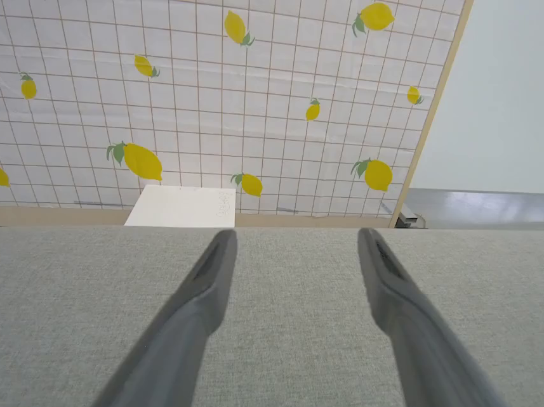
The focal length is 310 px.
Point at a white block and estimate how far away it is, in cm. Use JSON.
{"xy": [181, 205], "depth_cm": 72.6}
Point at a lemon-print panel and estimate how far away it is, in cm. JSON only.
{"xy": [164, 95], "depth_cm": 66.7}
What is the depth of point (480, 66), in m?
0.886
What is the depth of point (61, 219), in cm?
79.9
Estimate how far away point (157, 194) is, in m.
0.754
